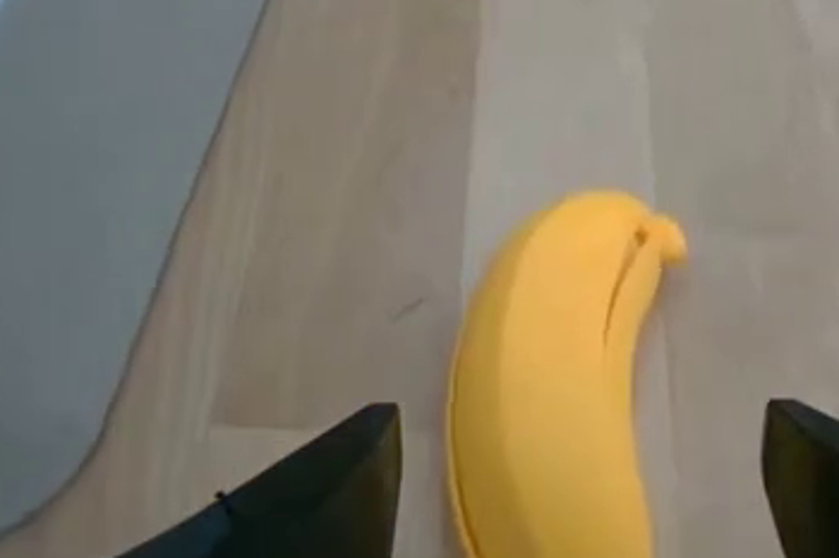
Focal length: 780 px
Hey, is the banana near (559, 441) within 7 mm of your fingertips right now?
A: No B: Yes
A

